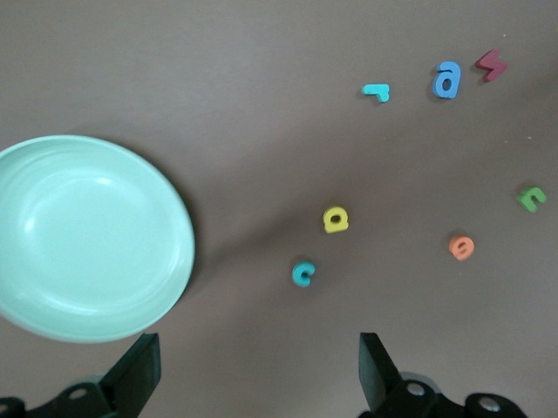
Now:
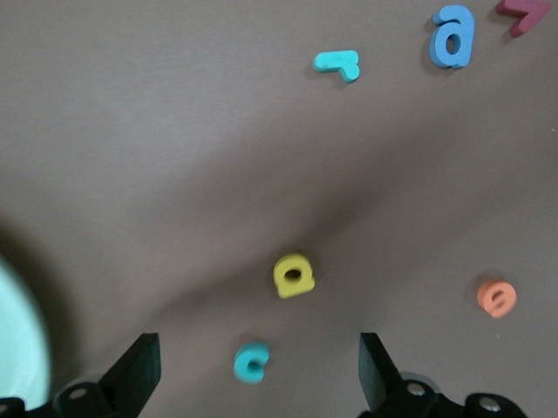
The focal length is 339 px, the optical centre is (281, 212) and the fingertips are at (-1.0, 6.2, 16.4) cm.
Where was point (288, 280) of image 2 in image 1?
[332, 222]
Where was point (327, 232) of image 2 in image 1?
[359, 194]
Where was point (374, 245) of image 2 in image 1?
[387, 205]
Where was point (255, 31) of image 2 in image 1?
[329, 67]
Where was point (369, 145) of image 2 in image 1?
[389, 142]
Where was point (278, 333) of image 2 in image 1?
[322, 256]
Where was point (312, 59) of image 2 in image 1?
[361, 87]
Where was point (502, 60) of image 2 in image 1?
[476, 96]
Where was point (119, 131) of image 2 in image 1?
[236, 114]
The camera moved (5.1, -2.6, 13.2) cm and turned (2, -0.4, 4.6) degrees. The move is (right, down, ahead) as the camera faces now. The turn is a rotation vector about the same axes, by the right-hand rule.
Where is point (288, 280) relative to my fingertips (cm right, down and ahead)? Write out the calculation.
Match in image 1: (332, 222)
Lens distortion: small
Without the rotation = (332, 222) rotated by (-2, 0.4, -4.6) degrees = (336, 230)
Disparity in y = 230 - 280 = -50 px
Pixels from centre = 230 - 212 = 18 px
Depth = (focal length × move down - pixels from centre × move ahead) / disparity = (339 × (-2.6) - 18 × 13.2) / (-50) = (-881.4 - 237.6) / (-50) = -1119 / (-50) = 22.4 cm
Right of the camera = (x - centre x) × depth / focal length = (288 - 281) × 22.4 / 339 = 0.5 cm
Down from the camera = (y - centre y) × depth / focal length = (280 - 212) × 22.4 / 339 = 4.5 cm
From the fingertips = (right, down, depth) - fingertips = (0.5, 4.5, 22.4) - (-1.0, 6.2, 16.4) = (1.5, -1.7, 6.0) cm
Between the fingers? no
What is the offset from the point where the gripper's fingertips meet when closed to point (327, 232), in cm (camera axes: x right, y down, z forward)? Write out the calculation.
Match in image 1: (359, 194)
Lens distortion: small
Without the rotation = (359, 194) rotated by (-2, 0.4, -4.6) degrees = (360, 200)
Disparity in x = 360 - 327 = 33 px
Pixels from centre = 360 - 281 = 79 px
Depth = (focal length × move right - pixels from centre × move ahead) / disparity = (339 × 5.1 - 79 × 13.2) / 33 = (1728.9 - 1042.8) / 33 = 686.1 / 33 = 20.8 cm
Right of the camera = (x - centre x) × depth / focal length = (327 - 281) × 20.8 / 339 = 2.8 cm
Down from the camera = (y - centre y) × depth / focal length = (232 - 212) × 20.8 / 339 = 1.2 cm
From the fingertips = (right, down, depth) - fingertips = (2.8, 1.2, 20.8) - (-1.0, 6.2, 16.4) = (3.8, -5.0, 4.4) cm
Between the fingers? no
